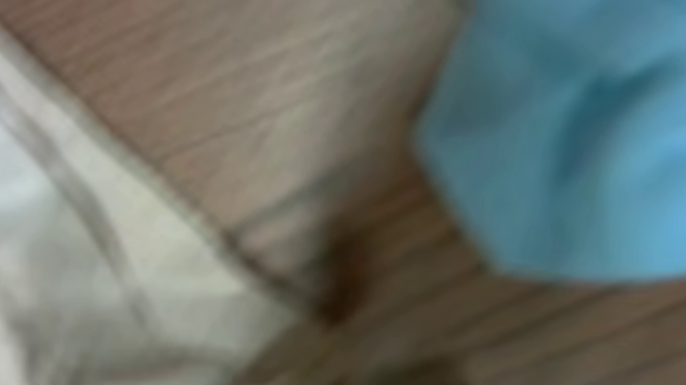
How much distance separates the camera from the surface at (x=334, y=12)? 14.9 cm
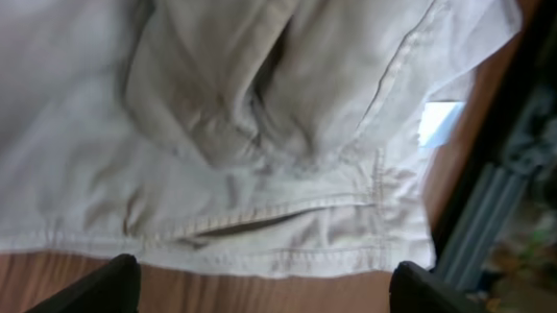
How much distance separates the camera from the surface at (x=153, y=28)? 15.9 cm
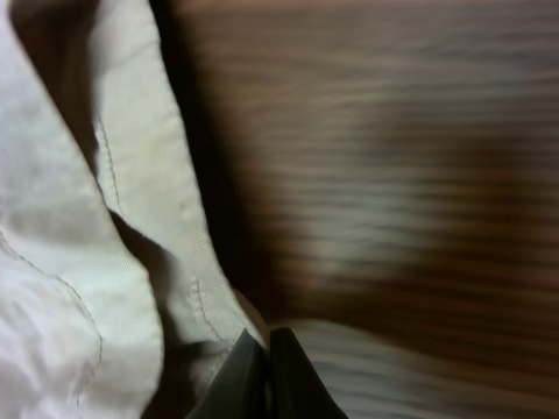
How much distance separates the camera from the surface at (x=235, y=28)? 10.7 cm
